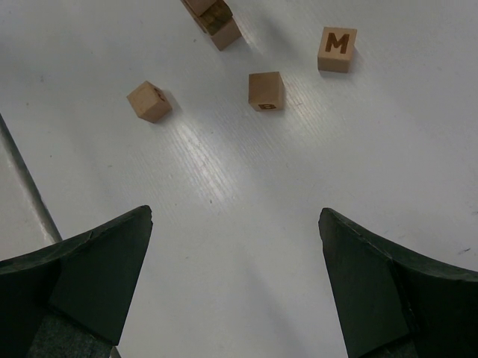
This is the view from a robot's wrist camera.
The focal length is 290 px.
If you guide a person sharing the camera's view toward the plain block @ (149,102) by clock directions, with 12 straight ahead, is it closer to 3 o'clock or 9 o'clock? -> 9 o'clock
Holding the plain block @ (149,102) still, which way must the gripper be shifted, left or right as the camera sees it, to end up at the plain block @ (149,102)? -> Left
